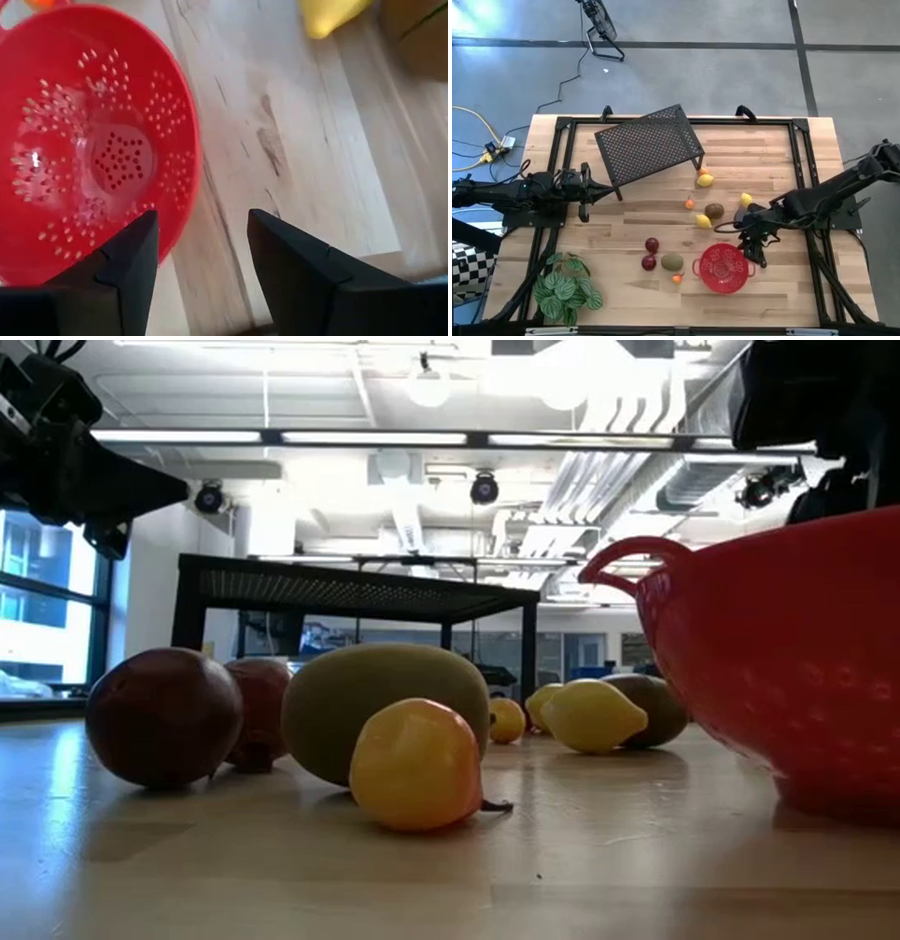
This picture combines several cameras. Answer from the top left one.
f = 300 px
| the brown fruit located at (x=427, y=33) forward offset from the fingertips along the tool axis (centimetres) | 5 |
| fingertips to the red colander located at (x=77, y=140) (centimetres) | left by 8, up by 0 and forward by 9 |
| the brown fruit located at (x=427, y=33) sideways correction (centimetres) | right by 10 |
